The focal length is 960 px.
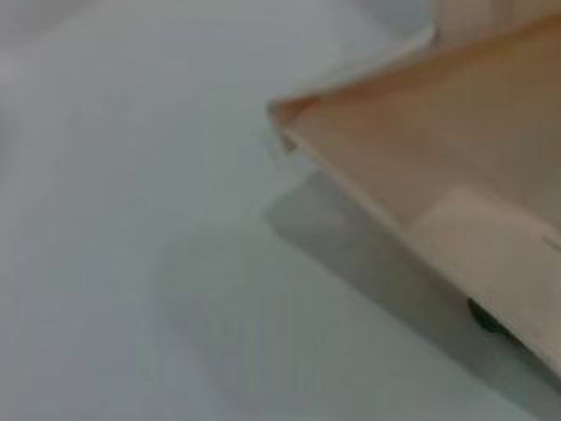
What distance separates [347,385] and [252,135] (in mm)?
91

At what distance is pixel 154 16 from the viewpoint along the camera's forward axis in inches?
13.32

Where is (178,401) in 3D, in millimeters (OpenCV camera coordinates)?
(-28, 52, 256)

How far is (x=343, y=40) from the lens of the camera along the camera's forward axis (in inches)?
13.27

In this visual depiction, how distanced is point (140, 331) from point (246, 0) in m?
0.14

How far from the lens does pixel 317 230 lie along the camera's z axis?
291mm

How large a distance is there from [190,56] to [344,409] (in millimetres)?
136

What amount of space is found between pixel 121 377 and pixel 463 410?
94 mm

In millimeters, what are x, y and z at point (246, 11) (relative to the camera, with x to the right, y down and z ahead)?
(-12, -70, 342)

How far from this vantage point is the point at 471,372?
0.27 meters

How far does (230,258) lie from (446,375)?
7.1 centimetres

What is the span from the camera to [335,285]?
280mm

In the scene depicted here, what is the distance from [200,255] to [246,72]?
75mm

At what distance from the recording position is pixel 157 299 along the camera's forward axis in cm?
27.3

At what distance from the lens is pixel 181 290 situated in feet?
0.91

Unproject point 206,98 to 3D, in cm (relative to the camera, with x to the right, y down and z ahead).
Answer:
(-2.4, -3.7, 31.8)

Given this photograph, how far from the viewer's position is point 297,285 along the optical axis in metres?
0.28

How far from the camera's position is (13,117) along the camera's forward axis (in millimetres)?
308
